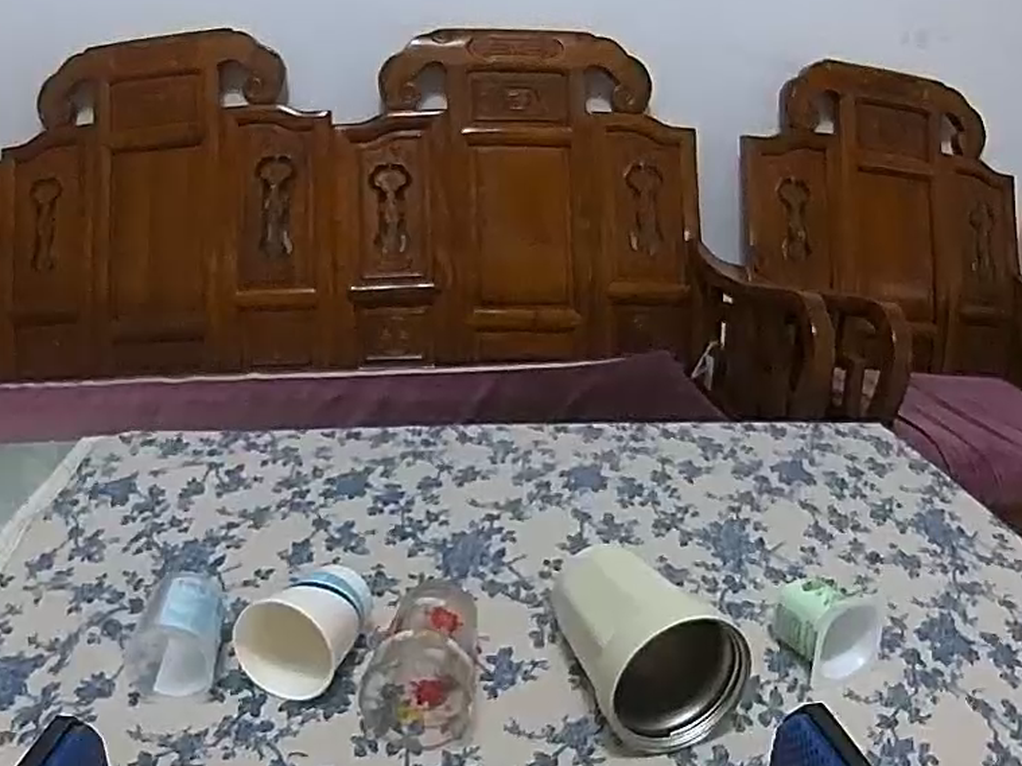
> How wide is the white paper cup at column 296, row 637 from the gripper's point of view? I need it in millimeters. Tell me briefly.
Best guess: 64 millimetres.
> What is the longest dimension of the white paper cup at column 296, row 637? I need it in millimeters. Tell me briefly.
94 millimetres, roughly.
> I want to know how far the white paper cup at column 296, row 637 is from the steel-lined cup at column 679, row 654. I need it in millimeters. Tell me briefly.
They're about 240 millimetres apart.
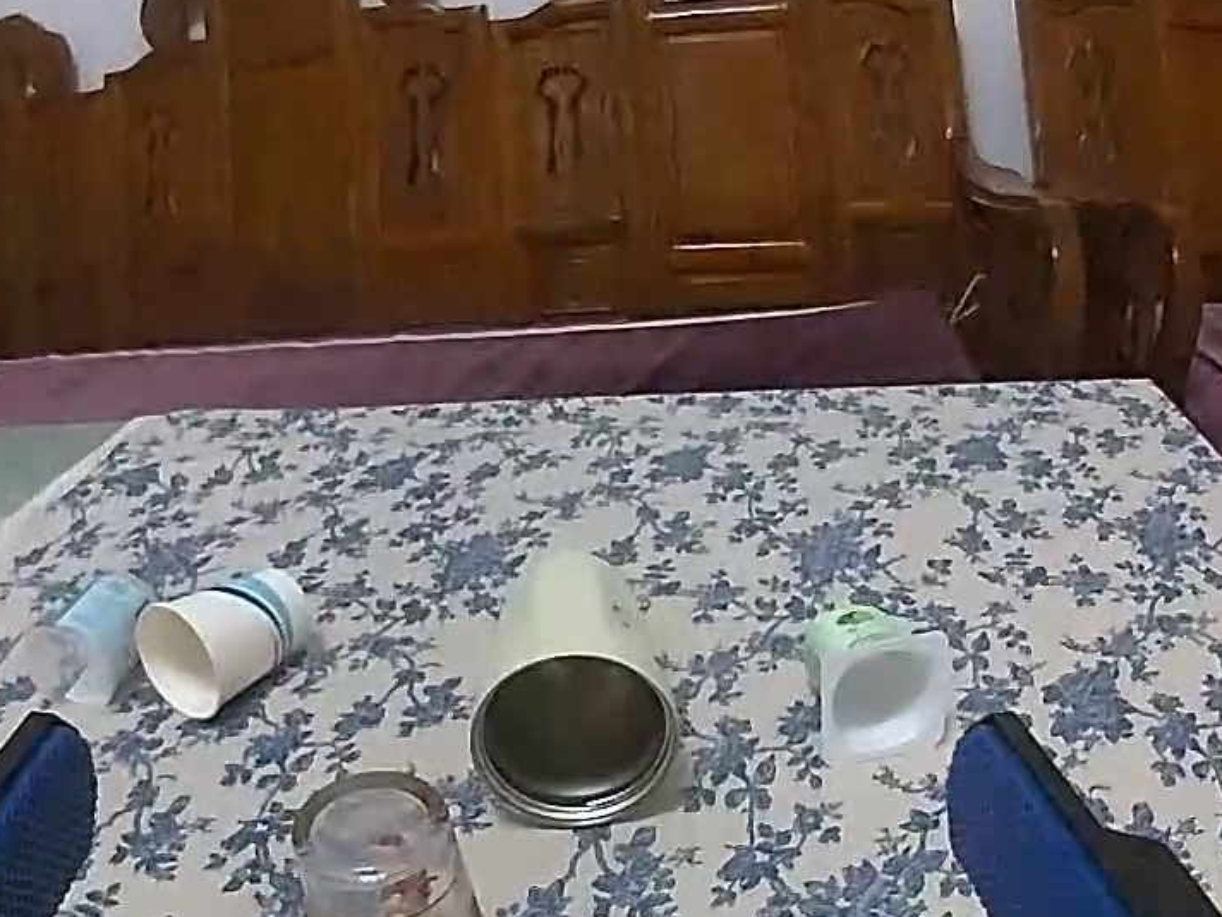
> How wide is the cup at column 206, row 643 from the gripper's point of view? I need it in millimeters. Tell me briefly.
Best guess: 60 millimetres.
